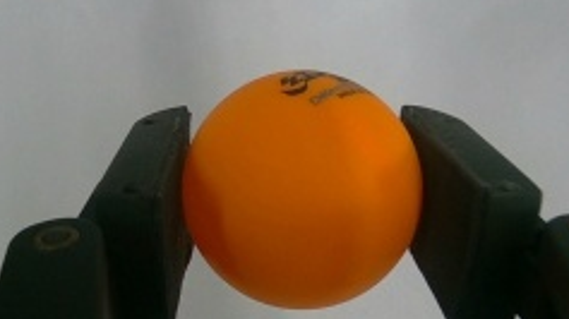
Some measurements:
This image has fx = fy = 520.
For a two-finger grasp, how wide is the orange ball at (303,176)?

4.2 cm.

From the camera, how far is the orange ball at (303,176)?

8.5 cm.

